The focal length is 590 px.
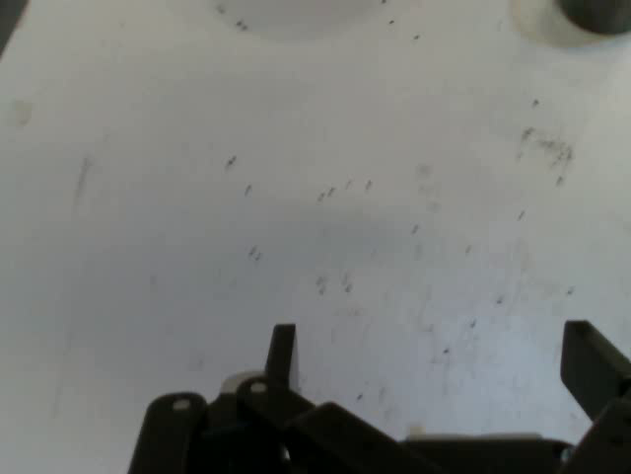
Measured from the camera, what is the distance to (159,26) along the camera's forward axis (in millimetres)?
467

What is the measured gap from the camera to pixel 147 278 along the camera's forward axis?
396 mm

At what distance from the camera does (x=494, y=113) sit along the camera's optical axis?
41.1 cm

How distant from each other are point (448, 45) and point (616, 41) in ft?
0.377

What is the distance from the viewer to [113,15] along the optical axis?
475 millimetres

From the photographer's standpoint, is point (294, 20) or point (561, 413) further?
point (294, 20)

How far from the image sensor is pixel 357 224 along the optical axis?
393 millimetres

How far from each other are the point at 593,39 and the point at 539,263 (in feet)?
0.565

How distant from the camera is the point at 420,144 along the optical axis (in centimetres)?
40.8

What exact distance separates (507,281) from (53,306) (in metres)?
0.293

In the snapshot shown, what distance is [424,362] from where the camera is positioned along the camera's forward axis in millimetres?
358

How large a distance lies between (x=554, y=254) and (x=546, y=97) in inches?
4.46

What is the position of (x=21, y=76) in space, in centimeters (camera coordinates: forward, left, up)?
(46.5, 22.7, 12.5)

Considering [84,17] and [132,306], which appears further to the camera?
[84,17]

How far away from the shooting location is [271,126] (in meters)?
0.427

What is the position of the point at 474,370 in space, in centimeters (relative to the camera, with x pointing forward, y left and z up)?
(35.4, -9.4, -7.8)

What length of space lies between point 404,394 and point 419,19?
0.887ft

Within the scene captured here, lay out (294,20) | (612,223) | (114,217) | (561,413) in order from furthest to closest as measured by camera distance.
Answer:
1. (294,20)
2. (114,217)
3. (612,223)
4. (561,413)

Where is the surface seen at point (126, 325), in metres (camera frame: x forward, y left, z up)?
(0.387, 0.122, -0.056)

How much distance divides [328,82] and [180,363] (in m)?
0.222

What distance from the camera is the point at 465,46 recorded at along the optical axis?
0.431 m

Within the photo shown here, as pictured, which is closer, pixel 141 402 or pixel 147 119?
pixel 141 402

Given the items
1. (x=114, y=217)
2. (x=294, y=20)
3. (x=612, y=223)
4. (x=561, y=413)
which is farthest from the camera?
(x=294, y=20)
